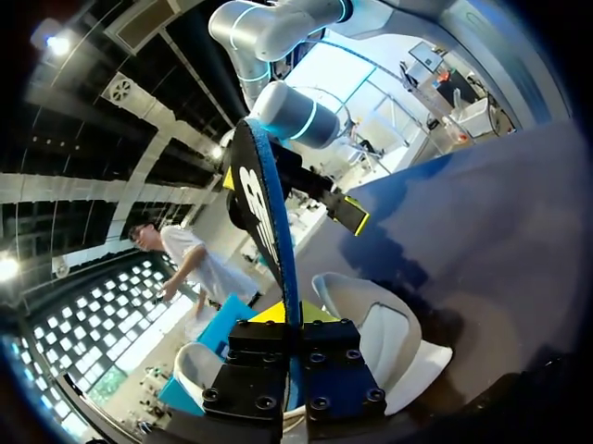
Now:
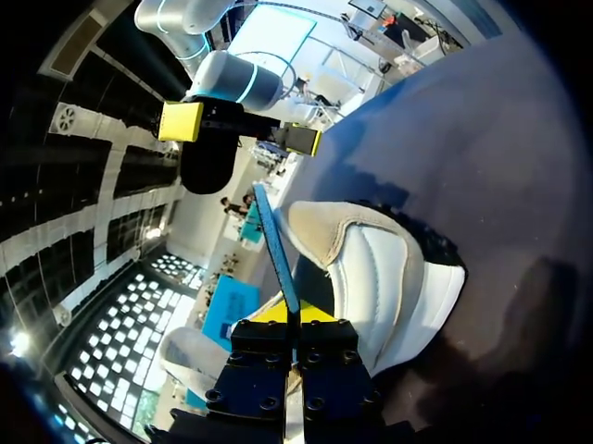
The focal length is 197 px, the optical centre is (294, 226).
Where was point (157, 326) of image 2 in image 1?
[148, 315]
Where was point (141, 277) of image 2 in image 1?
[148, 264]
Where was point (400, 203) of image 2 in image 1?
[418, 283]
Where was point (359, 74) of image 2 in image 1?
[406, 126]
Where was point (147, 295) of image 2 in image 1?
[149, 283]
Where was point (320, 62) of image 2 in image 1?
[372, 107]
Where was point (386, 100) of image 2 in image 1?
[431, 171]
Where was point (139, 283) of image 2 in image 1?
[144, 269]
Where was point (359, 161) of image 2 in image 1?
[391, 227]
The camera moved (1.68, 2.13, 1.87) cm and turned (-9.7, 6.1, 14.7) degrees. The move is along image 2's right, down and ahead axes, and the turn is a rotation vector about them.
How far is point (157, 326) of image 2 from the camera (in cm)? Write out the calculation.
In image 1: (148, 315)
Lens distortion: too large to triangulate
Depth ≈ 444.5 cm
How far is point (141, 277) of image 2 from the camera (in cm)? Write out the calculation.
In image 1: (148, 264)
Lens distortion: too large to triangulate
Depth ≈ 527.5 cm
